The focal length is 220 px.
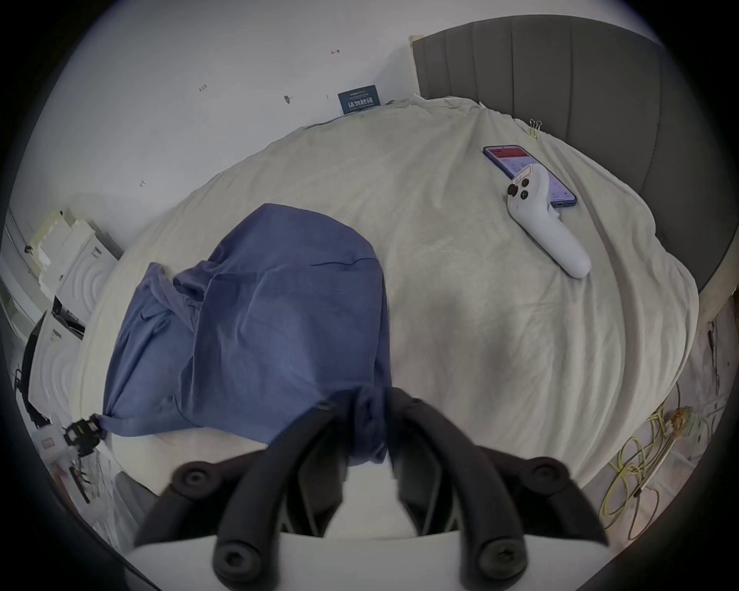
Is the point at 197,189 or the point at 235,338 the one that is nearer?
the point at 235,338

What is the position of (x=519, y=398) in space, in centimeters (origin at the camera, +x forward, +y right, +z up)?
(11.5, 10.1, -6.9)

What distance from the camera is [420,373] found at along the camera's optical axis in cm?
14.3

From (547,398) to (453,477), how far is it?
0.120 metres

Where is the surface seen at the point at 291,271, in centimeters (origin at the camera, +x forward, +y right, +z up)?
(18.0, -6.7, 2.1)

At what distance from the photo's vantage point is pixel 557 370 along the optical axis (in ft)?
0.375

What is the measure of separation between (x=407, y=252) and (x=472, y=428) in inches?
6.12

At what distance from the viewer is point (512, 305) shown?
5.90 inches

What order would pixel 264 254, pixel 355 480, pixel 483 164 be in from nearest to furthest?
pixel 355 480
pixel 264 254
pixel 483 164

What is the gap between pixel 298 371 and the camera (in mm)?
134

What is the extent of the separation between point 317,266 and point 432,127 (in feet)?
1.322

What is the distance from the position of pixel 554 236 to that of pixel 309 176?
376mm

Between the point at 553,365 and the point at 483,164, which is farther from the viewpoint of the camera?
the point at 483,164

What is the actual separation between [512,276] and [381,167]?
0.247m

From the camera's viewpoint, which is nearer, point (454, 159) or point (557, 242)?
point (557, 242)

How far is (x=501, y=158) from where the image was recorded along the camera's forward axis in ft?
0.835

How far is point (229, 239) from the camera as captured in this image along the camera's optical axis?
248 millimetres

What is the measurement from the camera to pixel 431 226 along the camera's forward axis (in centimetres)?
21.0

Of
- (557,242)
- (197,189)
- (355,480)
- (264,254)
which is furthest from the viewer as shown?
(197,189)

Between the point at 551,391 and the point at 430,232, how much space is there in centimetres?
17.5

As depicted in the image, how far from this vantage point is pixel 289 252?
20.5cm

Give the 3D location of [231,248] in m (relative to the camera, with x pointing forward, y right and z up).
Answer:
(0.246, -0.181, 0.062)

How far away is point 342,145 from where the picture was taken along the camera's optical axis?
407 mm
